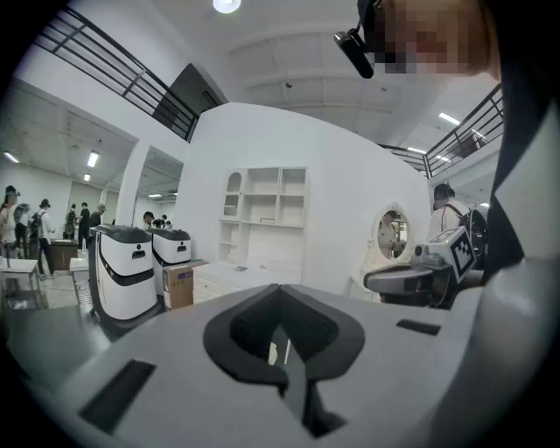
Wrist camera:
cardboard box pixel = <178, 284>
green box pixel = not in the image
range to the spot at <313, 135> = 1.6 metres
